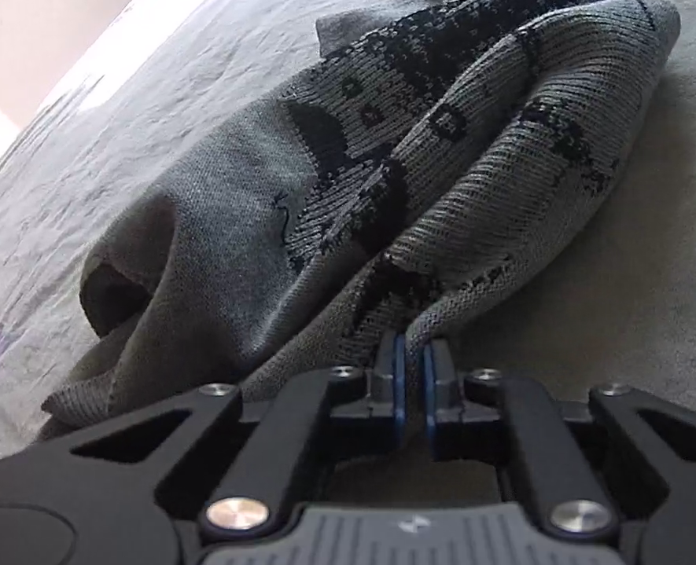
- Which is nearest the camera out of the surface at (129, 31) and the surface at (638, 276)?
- The surface at (638, 276).
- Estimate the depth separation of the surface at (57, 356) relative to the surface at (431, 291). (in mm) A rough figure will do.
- 217mm.
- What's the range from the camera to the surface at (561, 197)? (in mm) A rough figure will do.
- 144mm.
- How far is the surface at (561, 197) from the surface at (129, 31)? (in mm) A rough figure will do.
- 1047mm.
